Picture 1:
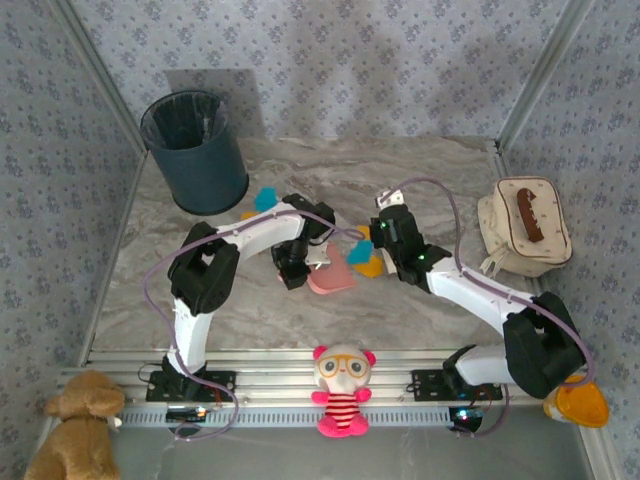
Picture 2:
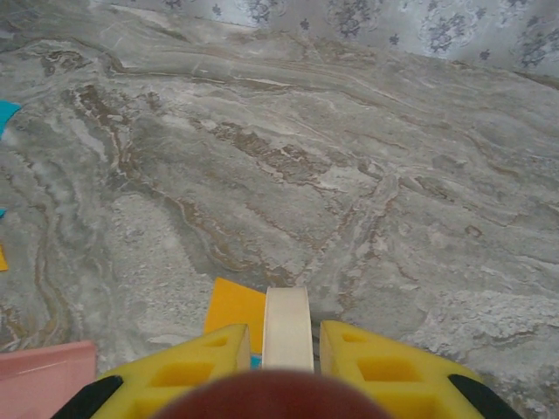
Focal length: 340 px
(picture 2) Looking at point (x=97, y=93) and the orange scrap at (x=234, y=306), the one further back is point (x=97, y=93).
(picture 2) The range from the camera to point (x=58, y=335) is 22.6 centimeters.
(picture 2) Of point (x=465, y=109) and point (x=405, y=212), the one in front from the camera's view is point (x=405, y=212).
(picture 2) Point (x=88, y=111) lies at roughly 34.3 centimeters from the camera.
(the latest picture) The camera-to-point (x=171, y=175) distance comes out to 30.6 centimeters.
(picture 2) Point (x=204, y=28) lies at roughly 44.0 centimeters from the camera.
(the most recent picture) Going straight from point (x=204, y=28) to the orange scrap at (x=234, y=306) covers 36.9 centimeters.
